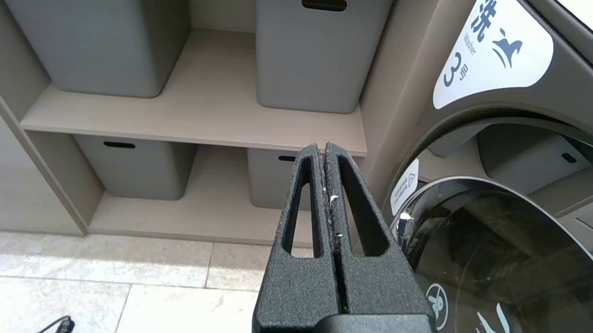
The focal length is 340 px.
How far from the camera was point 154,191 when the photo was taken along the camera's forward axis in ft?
3.317

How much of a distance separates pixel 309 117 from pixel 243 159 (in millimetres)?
480

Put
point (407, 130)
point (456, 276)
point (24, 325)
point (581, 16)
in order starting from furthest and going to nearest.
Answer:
point (24, 325) > point (407, 130) > point (456, 276) > point (581, 16)

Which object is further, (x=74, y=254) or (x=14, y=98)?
(x=74, y=254)

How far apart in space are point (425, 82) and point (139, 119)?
22.28 inches

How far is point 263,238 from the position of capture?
101.5cm

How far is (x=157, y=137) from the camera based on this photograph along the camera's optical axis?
70.3 cm

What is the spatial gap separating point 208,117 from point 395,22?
422 millimetres

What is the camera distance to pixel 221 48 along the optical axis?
92.1 cm

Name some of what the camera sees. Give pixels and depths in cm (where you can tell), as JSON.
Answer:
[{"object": "washer", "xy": [507, 237]}, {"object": "grey tubs", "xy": [320, 43], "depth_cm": 64.4}]

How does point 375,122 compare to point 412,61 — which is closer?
point 412,61

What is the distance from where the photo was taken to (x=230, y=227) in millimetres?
1026

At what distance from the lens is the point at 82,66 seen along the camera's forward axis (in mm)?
685

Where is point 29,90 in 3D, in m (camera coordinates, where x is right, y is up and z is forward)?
(-0.547, 0.155, 0.683)

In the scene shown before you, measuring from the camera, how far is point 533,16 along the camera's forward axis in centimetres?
27.0

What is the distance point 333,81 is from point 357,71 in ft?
0.173

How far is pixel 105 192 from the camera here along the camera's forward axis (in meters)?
1.037

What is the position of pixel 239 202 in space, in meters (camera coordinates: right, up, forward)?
(-0.182, -0.115, 1.085)
